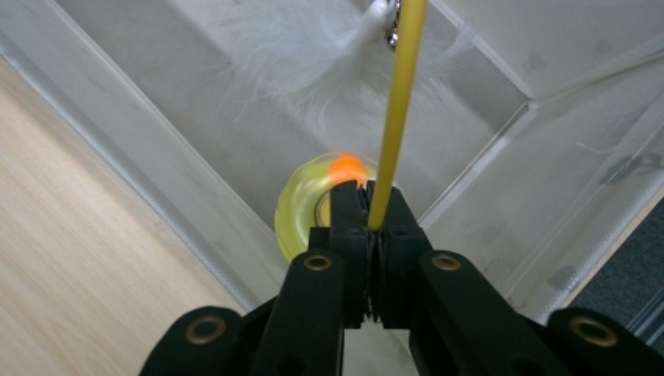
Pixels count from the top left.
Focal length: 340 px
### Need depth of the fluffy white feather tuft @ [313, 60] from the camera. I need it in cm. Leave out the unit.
32.6

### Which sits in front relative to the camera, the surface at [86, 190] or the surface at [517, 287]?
surface at [517, 287]

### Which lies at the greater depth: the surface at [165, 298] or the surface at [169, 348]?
surface at [165, 298]

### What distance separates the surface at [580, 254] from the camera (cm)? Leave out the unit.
13.2

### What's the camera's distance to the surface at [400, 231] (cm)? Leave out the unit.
8.4

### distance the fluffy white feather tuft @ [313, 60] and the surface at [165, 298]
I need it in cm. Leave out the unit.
26.4

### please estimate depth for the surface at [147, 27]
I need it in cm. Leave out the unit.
32.4

